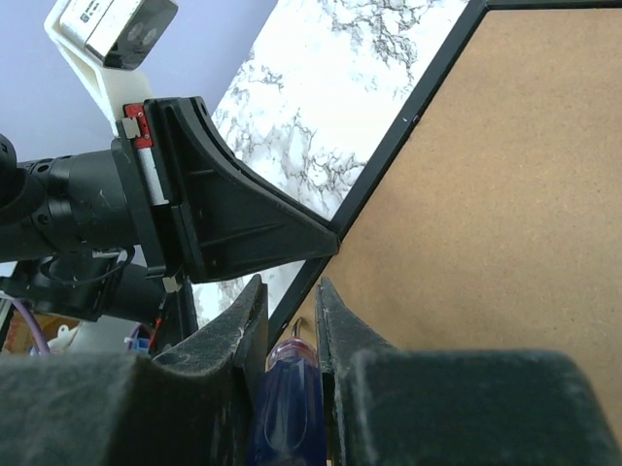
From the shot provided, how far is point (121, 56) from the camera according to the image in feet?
0.592

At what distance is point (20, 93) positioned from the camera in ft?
1.743

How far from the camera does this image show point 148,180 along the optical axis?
0.188 metres

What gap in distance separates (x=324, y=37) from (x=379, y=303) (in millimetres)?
295

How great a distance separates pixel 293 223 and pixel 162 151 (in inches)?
3.15

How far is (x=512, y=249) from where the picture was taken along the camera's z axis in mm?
151

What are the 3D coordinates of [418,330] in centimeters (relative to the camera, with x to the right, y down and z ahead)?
(4.7, 4.3, 17.2)

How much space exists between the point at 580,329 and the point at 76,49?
22.8 cm

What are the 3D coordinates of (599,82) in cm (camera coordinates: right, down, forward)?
(11.2, -6.1, 14.8)

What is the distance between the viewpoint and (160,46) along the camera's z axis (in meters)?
0.552

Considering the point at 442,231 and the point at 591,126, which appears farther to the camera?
the point at 442,231

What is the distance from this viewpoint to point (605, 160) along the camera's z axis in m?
0.137

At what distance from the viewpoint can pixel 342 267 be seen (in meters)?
0.228

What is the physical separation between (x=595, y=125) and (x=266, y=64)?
40.6 cm

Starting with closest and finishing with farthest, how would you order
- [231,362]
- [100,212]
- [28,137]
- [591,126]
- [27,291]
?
1. [231,362]
2. [591,126]
3. [100,212]
4. [27,291]
5. [28,137]

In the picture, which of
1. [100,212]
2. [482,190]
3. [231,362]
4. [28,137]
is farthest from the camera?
[28,137]

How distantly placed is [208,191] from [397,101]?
5.50 inches

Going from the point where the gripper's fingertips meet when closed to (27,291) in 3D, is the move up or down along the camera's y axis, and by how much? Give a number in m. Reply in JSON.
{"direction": "down", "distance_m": 0.030}

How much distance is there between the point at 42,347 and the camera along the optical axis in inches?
12.89

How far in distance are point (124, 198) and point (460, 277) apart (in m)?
0.168

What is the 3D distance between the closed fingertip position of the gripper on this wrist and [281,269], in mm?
144

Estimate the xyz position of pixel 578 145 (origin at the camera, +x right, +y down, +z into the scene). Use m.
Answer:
(0.102, -0.035, 0.146)

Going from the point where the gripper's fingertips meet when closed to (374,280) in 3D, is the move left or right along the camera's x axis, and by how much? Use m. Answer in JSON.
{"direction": "right", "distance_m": 0.038}

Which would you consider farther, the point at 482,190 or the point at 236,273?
the point at 236,273

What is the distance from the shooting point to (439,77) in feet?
0.708

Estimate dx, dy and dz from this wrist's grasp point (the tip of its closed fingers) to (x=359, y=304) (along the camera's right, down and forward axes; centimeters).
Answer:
(3.0, 1.7, 5.6)

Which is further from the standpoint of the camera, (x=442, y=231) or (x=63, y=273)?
(x=63, y=273)
